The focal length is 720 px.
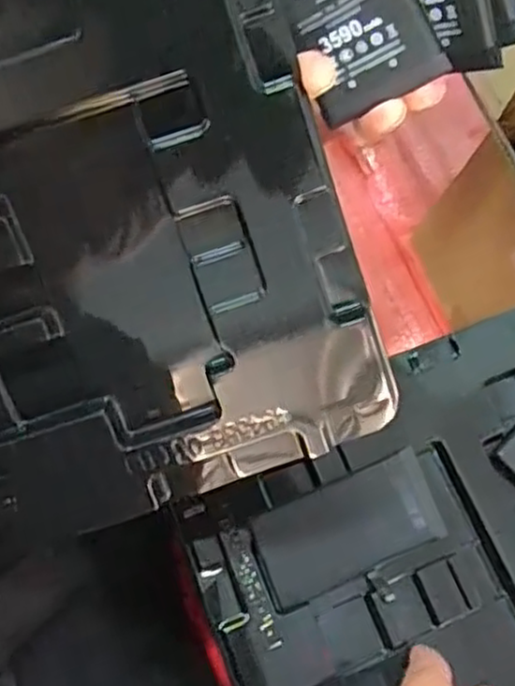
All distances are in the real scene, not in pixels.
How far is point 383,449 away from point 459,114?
1.018m

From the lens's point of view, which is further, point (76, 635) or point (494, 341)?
point (494, 341)

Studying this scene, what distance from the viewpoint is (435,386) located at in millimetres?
369

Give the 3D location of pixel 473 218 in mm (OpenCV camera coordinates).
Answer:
(286, -165, 938)

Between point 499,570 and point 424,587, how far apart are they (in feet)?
0.126

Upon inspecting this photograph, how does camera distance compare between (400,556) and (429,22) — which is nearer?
(429,22)

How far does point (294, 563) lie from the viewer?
13.06 inches

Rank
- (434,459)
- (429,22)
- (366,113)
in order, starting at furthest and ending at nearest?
1. (434,459)
2. (366,113)
3. (429,22)

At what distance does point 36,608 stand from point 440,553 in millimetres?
182

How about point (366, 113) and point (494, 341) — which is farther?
point (494, 341)

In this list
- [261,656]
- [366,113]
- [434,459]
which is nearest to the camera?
[366,113]

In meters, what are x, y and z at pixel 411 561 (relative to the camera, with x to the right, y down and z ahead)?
(0.073, 0.103, 0.342)

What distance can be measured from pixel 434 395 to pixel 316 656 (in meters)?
0.136

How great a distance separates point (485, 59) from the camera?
0.219m

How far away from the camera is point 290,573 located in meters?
0.331

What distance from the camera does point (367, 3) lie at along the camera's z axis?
0.710 feet

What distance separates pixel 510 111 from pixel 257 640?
74.8cm

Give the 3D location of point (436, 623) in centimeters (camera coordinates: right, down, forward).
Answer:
(8.2, 12.8, 33.3)

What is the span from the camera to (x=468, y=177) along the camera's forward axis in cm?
93.6

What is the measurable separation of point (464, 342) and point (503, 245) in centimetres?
56.1

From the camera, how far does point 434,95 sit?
0.232 meters

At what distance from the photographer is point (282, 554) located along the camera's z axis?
331 mm

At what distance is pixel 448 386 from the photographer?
0.370 metres
